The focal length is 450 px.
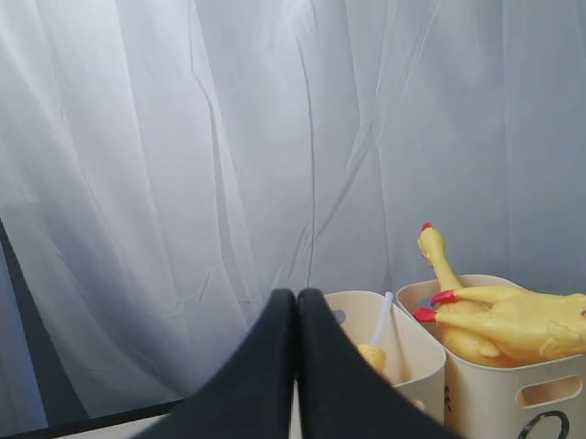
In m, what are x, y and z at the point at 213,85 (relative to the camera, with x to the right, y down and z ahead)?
(-0.132, -0.224, 0.752)

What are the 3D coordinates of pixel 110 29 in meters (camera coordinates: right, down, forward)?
(-0.288, -0.300, 0.711)

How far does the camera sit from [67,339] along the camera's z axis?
3.116 feet

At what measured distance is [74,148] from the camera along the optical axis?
30.48 inches

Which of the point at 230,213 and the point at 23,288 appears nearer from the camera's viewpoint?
the point at 230,213

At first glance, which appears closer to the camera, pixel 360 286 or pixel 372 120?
pixel 372 120

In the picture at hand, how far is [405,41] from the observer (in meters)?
0.79

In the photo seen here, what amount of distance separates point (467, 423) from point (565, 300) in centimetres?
18.2

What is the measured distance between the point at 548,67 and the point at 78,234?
0.92 meters

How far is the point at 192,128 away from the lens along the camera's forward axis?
0.77 m

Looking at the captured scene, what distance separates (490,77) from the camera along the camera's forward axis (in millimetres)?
835

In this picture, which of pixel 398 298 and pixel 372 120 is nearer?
pixel 398 298

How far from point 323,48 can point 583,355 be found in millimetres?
571

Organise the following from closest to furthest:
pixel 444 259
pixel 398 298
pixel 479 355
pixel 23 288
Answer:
pixel 479 355 → pixel 398 298 → pixel 444 259 → pixel 23 288

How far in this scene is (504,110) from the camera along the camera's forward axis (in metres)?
0.86

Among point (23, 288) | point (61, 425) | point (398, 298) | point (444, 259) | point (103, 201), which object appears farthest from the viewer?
point (61, 425)

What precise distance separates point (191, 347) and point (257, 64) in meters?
0.55

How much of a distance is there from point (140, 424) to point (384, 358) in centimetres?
38.4

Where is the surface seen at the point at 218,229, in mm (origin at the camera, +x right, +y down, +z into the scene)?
(-135, 18, 823)

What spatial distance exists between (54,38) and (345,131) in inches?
19.51

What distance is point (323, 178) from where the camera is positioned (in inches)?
32.34

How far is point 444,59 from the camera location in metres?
0.81

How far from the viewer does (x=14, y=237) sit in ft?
2.83
